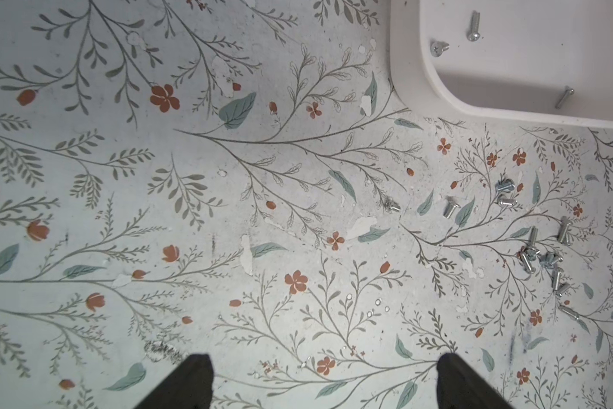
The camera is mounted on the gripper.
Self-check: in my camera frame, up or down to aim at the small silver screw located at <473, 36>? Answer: up
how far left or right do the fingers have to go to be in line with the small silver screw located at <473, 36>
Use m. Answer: right 0.13 m
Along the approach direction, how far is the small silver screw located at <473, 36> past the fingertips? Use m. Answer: roughly 0.24 m
